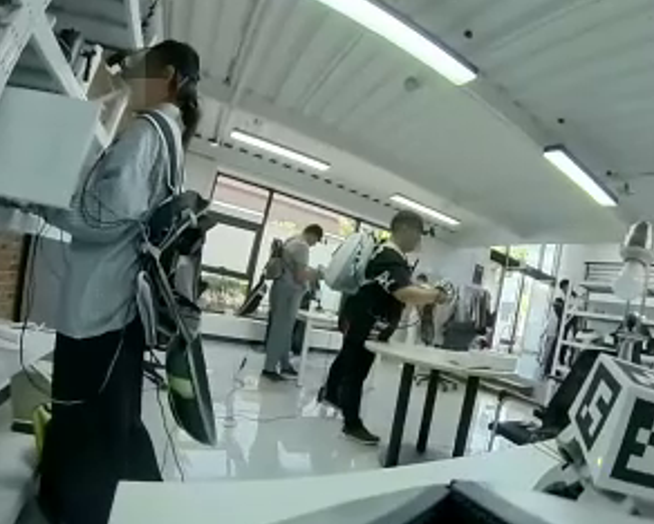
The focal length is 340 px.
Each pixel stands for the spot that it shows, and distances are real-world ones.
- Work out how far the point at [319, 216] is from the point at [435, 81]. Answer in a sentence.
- They're about 2.88 m apart.
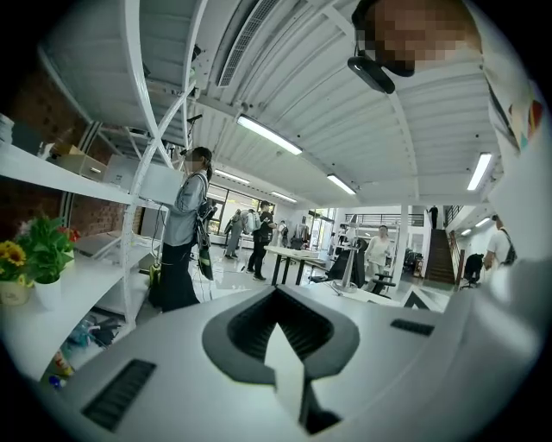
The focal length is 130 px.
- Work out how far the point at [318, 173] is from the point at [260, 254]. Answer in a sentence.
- They're about 2.67 m apart.
